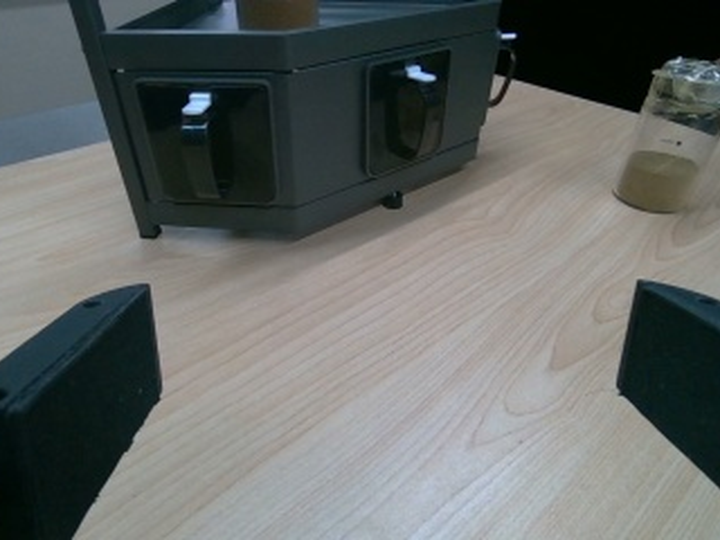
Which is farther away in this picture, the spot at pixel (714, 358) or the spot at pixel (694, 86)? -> the spot at pixel (694, 86)
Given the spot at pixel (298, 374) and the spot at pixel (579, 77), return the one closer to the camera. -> the spot at pixel (298, 374)
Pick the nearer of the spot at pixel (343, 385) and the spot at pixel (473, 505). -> the spot at pixel (473, 505)
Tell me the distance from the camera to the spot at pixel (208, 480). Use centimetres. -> roughly 23.1 cm
